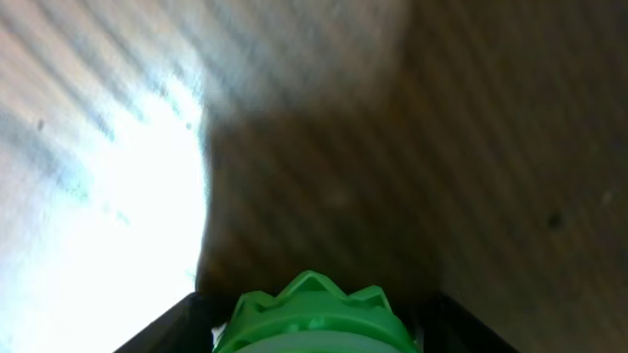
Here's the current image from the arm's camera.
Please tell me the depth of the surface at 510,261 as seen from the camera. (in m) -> Around 0.09 meters
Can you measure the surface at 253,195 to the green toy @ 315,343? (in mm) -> Around 32 millimeters
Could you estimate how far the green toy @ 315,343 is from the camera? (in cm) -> Around 7 centimeters
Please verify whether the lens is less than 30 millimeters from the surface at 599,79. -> No
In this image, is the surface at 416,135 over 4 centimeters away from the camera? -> Yes
